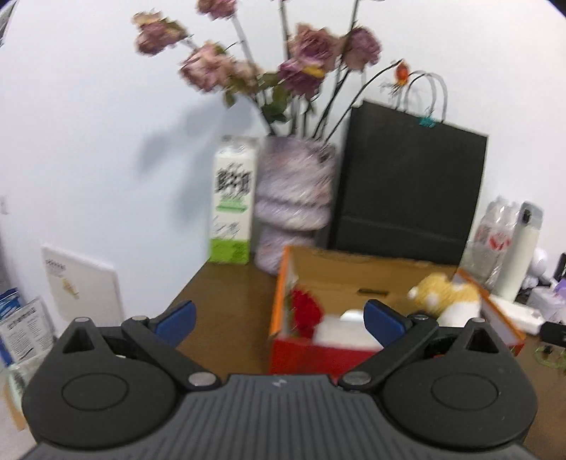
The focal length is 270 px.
Query: How wide is the milk carton, for grasping purposes in mm?
Result: 74mm
Query: What's the real length of the milk carton, longest dimension in mm?
Result: 237mm
Query: please estimate depth for the vase
In mm, please.
Result: 403mm
